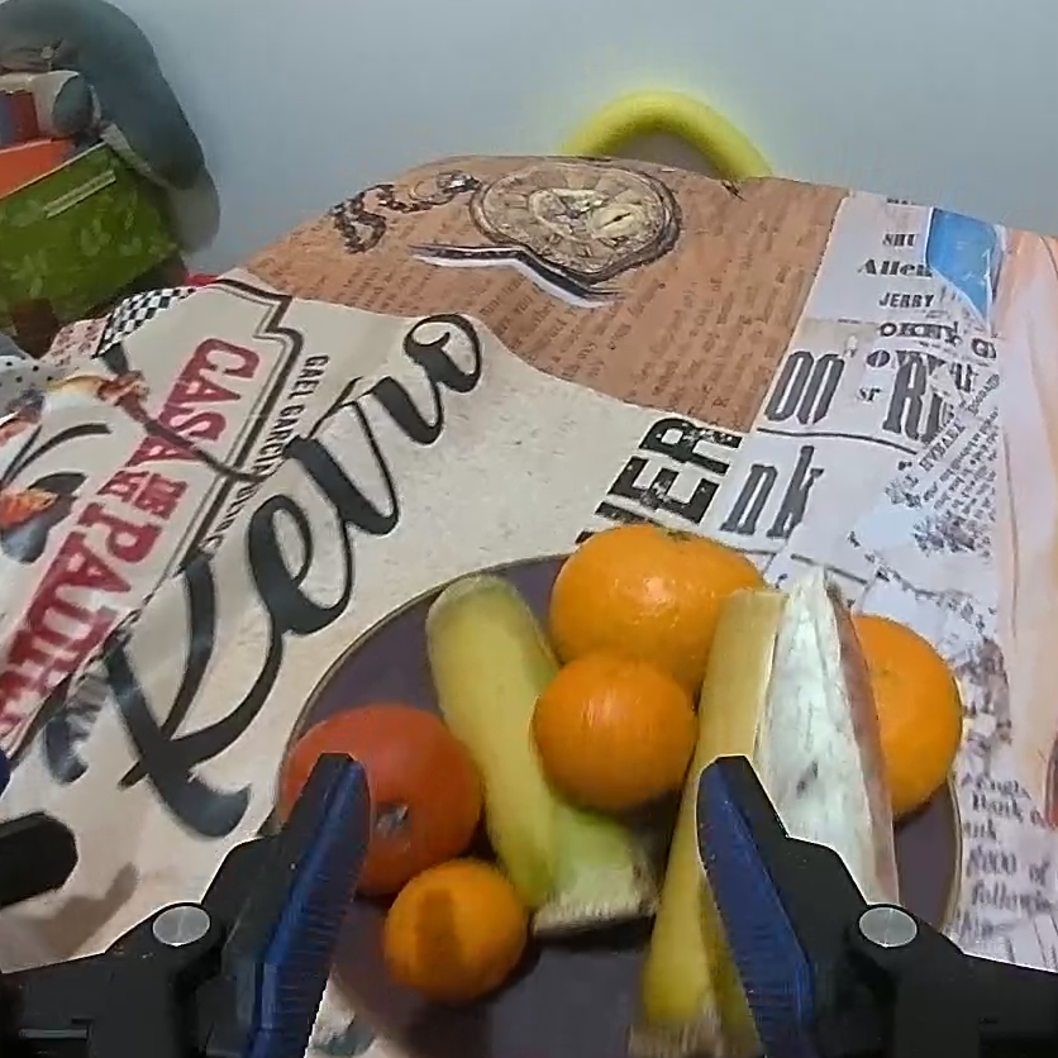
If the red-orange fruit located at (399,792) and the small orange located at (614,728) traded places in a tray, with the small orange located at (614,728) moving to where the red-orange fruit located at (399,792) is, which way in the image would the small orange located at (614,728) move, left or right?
left
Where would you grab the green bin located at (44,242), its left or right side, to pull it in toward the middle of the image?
right
